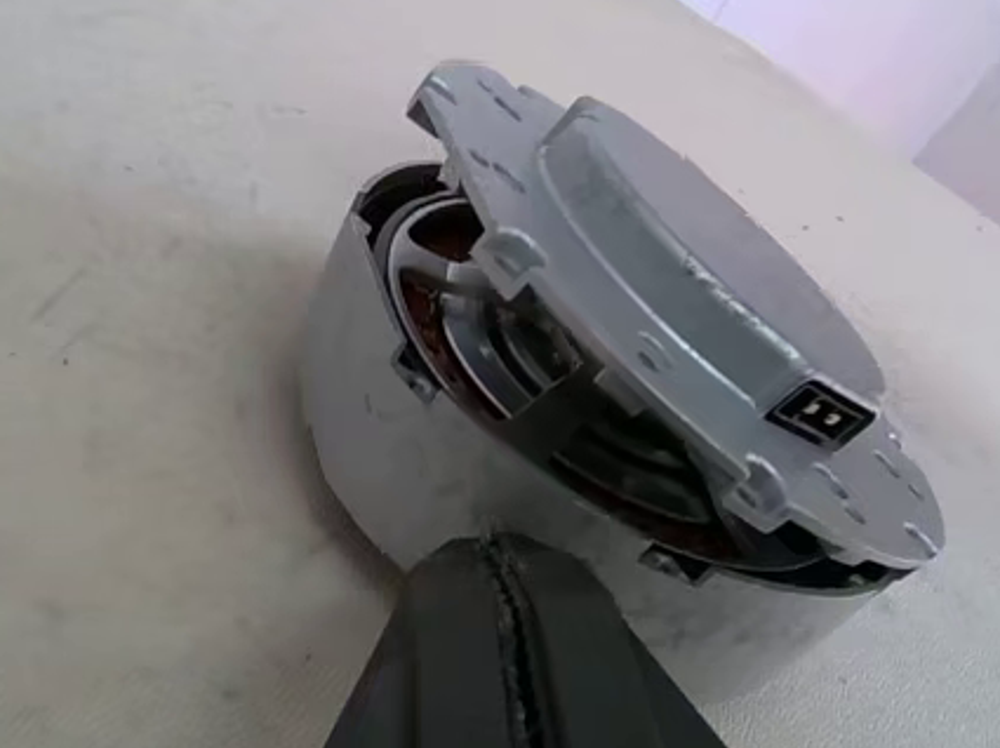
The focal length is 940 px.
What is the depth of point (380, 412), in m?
0.107
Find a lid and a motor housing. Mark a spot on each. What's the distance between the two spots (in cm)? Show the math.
Lid: pixel (688, 311), depth ≈ 10.3 cm
Motor housing: pixel (377, 419), depth ≈ 10.8 cm
Offset in the image plane ≈ 3.6 cm
Depth offset = 10.8 - 10.3 = 0.5 cm
Straight-line distance = sqrt(offset in the image plane^2 + depth offset^2) = sqrt(3.6^2 + 0.5^2) = 3.6 cm
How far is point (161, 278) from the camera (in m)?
0.149
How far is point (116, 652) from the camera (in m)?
0.099
